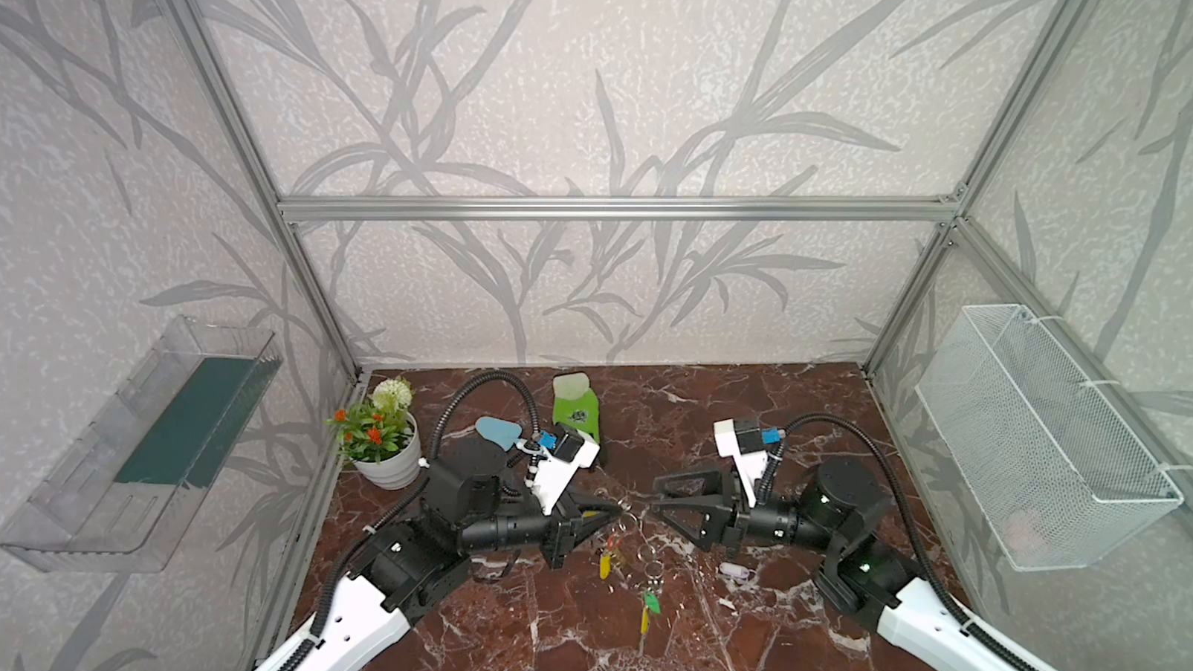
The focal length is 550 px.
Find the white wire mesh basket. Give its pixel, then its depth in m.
(1054, 474), 0.646 m
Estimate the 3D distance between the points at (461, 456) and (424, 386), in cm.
72.8
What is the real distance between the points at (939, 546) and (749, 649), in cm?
40.6
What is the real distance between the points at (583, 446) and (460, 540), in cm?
15.3
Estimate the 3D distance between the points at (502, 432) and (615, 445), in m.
0.23
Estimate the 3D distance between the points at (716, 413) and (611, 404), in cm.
22.3
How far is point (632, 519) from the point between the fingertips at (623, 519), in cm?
1.4
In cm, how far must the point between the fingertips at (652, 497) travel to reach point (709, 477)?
7.0
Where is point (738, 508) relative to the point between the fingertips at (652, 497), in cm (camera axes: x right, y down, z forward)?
8.7, 0.6, -4.2
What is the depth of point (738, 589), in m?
0.91
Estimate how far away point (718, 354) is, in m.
1.26
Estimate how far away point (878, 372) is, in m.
1.25
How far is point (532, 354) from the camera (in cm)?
125.0
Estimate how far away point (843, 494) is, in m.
0.52
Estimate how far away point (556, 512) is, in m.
0.57
